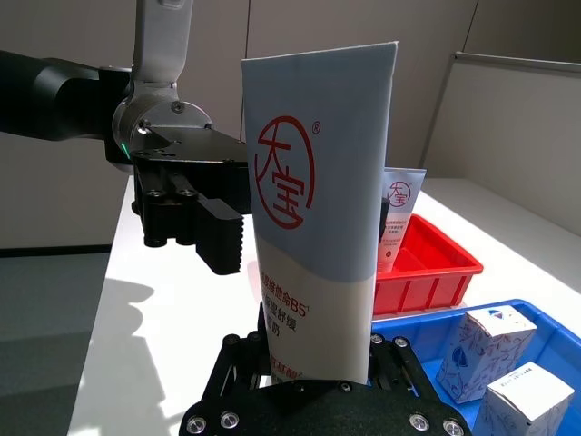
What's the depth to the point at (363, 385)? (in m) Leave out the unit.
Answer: 0.119
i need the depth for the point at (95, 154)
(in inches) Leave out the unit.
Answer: 57.9
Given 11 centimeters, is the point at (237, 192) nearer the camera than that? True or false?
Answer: false
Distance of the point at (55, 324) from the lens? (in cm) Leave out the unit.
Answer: 125.6
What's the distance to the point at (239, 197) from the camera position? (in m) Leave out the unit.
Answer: 0.180
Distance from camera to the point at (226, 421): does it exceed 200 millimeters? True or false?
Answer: false
